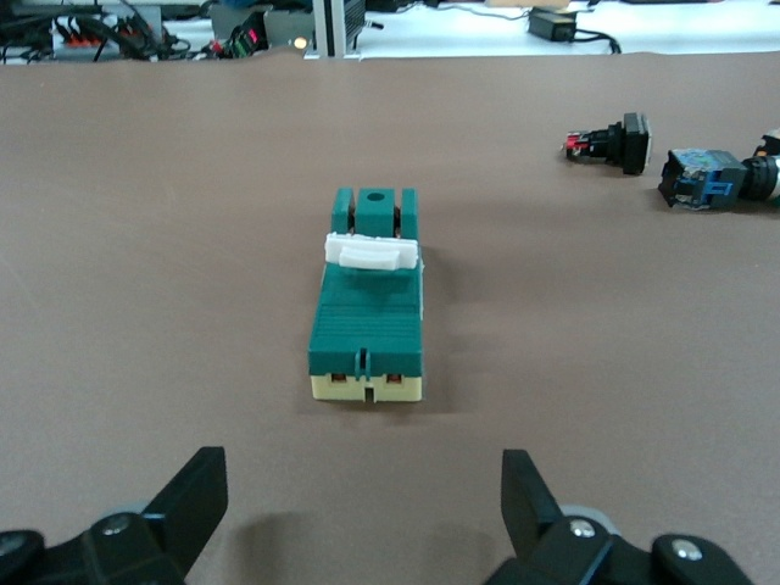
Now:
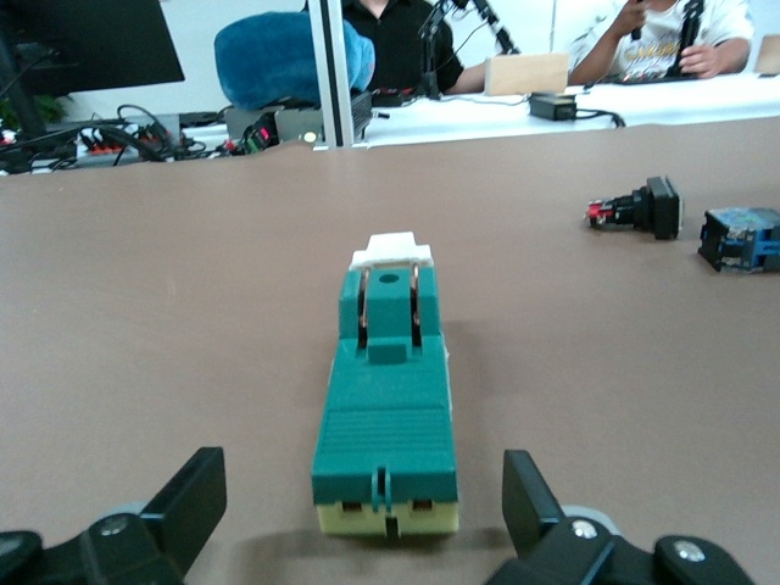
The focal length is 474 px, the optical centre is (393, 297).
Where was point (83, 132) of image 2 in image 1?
[58, 20]
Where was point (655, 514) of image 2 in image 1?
[572, 394]
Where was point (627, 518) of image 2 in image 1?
[551, 396]
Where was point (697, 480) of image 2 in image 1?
[610, 372]
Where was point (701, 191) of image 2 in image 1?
[680, 129]
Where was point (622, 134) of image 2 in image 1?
[616, 62]
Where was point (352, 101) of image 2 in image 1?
[346, 5]
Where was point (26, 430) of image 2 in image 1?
[58, 314]
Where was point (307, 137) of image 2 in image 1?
[298, 43]
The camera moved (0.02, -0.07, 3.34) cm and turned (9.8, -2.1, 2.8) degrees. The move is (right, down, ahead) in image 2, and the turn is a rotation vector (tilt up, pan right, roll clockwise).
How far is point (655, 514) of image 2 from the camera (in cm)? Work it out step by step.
Match in image 1: (572, 394)
Lens distortion: small
With the camera's turn undone = (572, 394) rotated by (-9.8, 2.1, -2.8) degrees = (609, 474)
Disparity in x = 609 − 655 = -46 px
Pixels from centre = 609 − 393 = 216 px
Depth = (focal length × move right − pixels from centre × move ahead) / disparity = (474 × 0.02 − 216 × 3.34) / (-46) = (9.48 − 721.44) / (-46) = -711.96 / (-46) = 15.5 cm
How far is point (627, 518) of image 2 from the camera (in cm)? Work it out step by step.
Match in image 1: (551, 396)
Lens distortion: small
With the camera's turn undone = (551, 396) rotated by (-9.8, 2.1, -2.8) degrees = (586, 478)
Disparity in x = 586 − 627 = -41 px
Pixels from centre = 586 − 393 = 193 px
Depth = (focal length × move right − pixels from centre × move ahead) / disparity = (474 × 0.02 − 193 × 3.34) / (-41) = (9.48 − 644.62) / (-41) = -635.14 / (-41) = 15.5 cm
